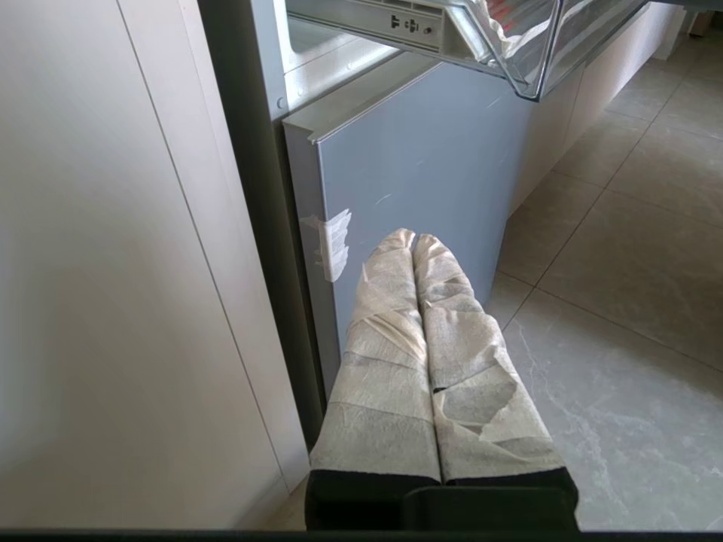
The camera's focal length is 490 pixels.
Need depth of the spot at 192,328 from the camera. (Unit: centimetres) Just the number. 54.0
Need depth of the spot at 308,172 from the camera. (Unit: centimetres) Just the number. 48.9
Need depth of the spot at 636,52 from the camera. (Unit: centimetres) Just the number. 215.4
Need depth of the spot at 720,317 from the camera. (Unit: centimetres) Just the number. 130.1
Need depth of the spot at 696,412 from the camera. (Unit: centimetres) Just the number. 110.5
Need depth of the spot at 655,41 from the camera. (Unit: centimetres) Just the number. 246.4
